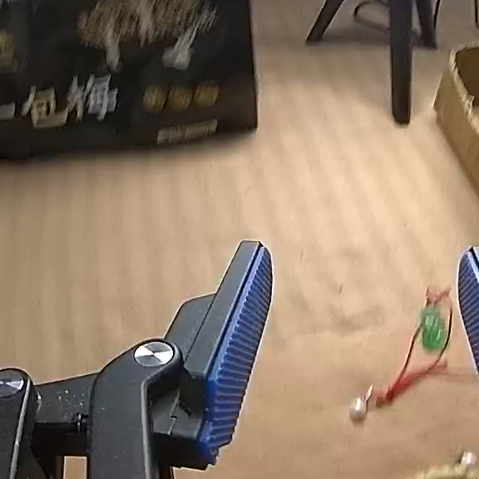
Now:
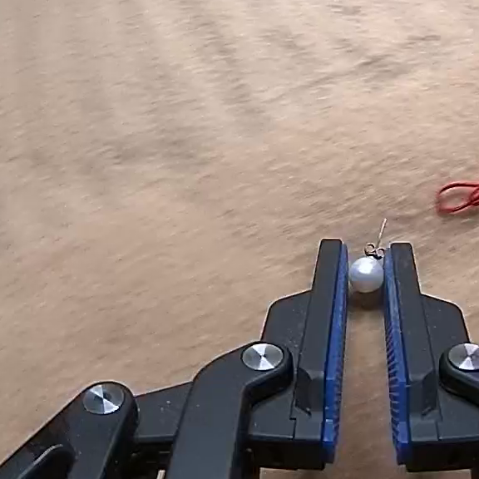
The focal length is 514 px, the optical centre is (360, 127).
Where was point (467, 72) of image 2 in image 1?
[392, 332]
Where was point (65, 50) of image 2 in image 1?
[179, 279]
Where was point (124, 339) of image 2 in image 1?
hidden
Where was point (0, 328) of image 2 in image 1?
hidden
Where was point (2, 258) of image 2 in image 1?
hidden
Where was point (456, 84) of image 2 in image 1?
[384, 339]
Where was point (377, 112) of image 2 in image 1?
[340, 349]
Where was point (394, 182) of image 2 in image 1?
[341, 384]
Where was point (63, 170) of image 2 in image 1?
hidden
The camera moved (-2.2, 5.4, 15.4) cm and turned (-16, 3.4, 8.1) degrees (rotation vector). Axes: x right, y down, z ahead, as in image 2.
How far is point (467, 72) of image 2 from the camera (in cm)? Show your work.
Match in image 1: (392, 332)
Lens distortion: too large to triangulate
Depth by eye ≈ 15.9 cm
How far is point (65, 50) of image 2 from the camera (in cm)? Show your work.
Match in image 1: (179, 279)
Lens distortion: too large to triangulate
Depth by eye ≈ 15.4 cm
